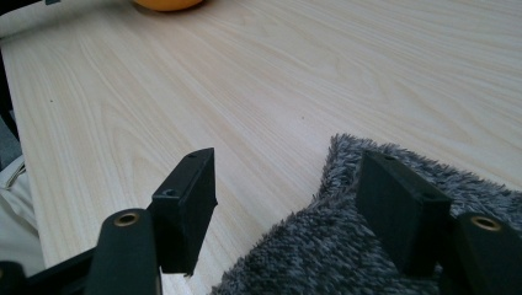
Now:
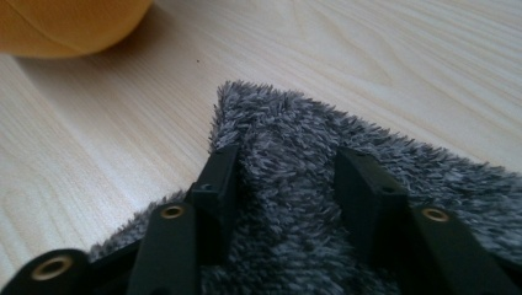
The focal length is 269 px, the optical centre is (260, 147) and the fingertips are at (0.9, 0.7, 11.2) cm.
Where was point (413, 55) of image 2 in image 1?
[490, 119]
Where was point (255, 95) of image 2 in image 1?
[359, 144]
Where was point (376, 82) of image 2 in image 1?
[457, 140]
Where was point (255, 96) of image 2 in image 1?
[359, 145]
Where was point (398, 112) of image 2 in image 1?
[481, 165]
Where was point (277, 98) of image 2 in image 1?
[377, 148]
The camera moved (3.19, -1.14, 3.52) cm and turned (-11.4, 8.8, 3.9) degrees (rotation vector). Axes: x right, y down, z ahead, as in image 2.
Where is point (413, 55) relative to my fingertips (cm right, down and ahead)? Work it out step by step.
Match in image 1: (490, 119)
Lens distortion: small
Without the rotation = (490, 119) rotated by (11.4, -8.8, -3.9) degrees = (430, 56)
Disparity in x = 430 - 413 = 17 px
Pixels from centre = 430 - 260 = 170 px
Depth = (focal length * move right - pixels from centre * move ahead) / disparity = (269 * 3.19 - 170 * 3.52) / 17 = (858.11 - 598.4) / 17 = 259.71 / 17 = 15.3 cm
Right of the camera = (x - centre x) * depth / focal length = (413 - 260) * 15.3 / 269 = 8.7 cm
Down from the camera = (y - centre y) * depth / focal length = (55 - 147) * 15.3 / 269 = -5.2 cm
From the fingertips = (right, down, depth) - fingertips = (8.7, -5.2, 15.3) - (0.9, 0.7, 11.2) = (7.8, -5.9, 4.1) cm
Between the fingers? no
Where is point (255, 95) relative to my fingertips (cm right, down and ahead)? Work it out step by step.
Match in image 1: (359, 144)
Lens distortion: small
Without the rotation = (359, 144) rotated by (11.4, -8.8, -3.9) degrees = (314, 86)
Disparity in x = 314 - 255 = 59 px
Pixels from centre = 314 - 260 = 54 px
Depth = (focal length * move right - pixels from centre * move ahead) / disparity = (269 * 3.19 - 54 * 3.52) / 59 = (858.11 - 190.08) / 59 = 668.03 / 59 = 11.3 cm
Right of the camera = (x - centre x) * depth / focal length = (255 - 260) * 11.3 / 269 = -0.2 cm
Down from the camera = (y - centre y) * depth / focal length = (95 - 147) * 11.3 / 269 = -2.2 cm
From the fingertips = (right, down, depth) - fingertips = (-0.2, -2.2, 11.3) - (0.9, 0.7, 11.2) = (-1.1, -2.9, 0.1) cm
Between the fingers? no
